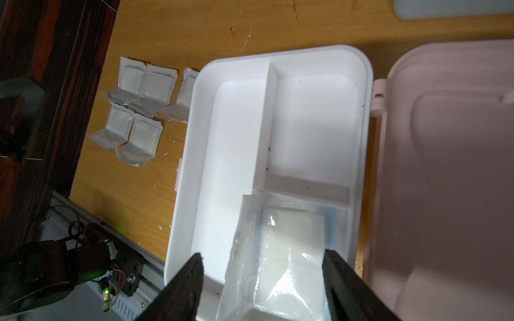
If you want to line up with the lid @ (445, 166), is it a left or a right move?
right

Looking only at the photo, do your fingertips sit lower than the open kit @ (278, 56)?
yes

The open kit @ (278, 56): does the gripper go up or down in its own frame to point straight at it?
up

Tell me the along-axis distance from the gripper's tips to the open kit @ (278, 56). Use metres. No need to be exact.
about 0.10 metres

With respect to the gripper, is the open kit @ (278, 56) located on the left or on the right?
right

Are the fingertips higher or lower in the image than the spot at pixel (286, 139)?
lower

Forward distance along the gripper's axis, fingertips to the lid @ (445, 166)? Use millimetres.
about 51 millimetres

